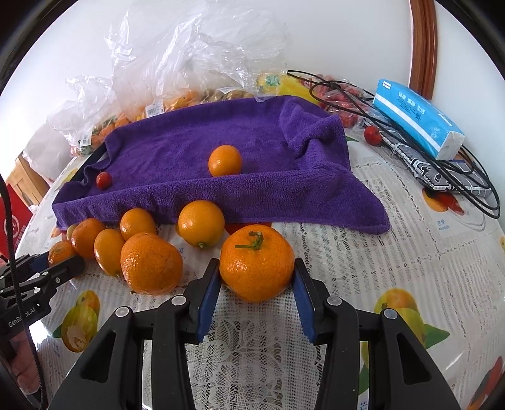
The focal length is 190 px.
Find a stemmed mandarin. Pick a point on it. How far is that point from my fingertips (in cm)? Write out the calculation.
Where the fingertips would meet: at (257, 267), depth ~ 12.9 cm
Stemmed mandarin: at (256, 262), depth ~ 9.6 cm
Ahead = object depth - fingertip depth = 9.6 - 12.9 = -3.3 cm
Right of the fingertips ~ -0.1 cm
Down from the fingertips ~ -1.2 cm
Straight-line distance = sqrt(ahead**2 + right**2 + down**2) = sqrt((-3.3)**2 + (-0.1)**2 + (-1.2)**2) = 3.5 cm
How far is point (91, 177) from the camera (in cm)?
21.0
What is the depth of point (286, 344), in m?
0.093
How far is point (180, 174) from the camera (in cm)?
19.7
